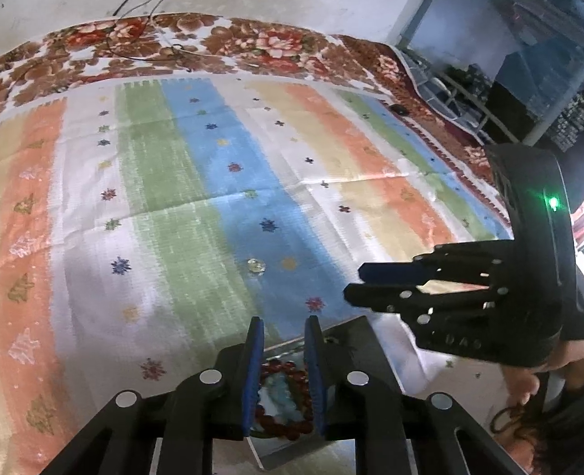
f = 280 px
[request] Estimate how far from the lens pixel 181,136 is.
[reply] 41.3 centimetres
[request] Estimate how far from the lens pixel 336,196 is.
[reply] 44.8 centimetres
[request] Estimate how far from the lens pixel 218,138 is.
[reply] 43.7 centimetres
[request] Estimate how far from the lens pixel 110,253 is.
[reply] 26.1 centimetres
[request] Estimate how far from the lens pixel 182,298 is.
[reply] 26.7 centimetres
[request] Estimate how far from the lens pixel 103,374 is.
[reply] 18.5 centimetres
